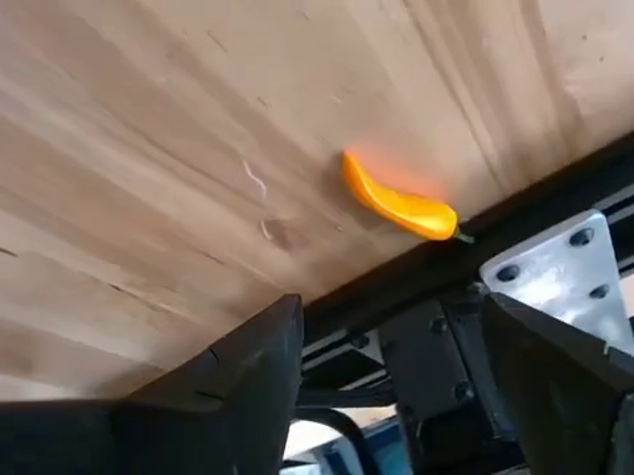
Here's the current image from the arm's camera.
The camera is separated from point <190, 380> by 65 mm.
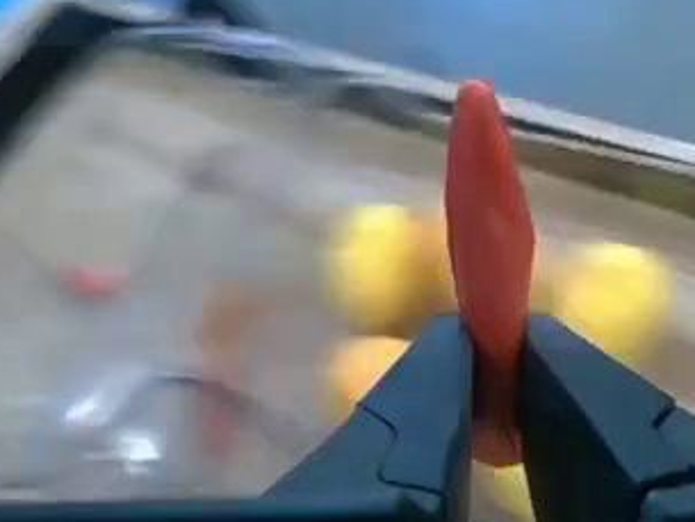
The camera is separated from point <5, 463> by 485 mm.
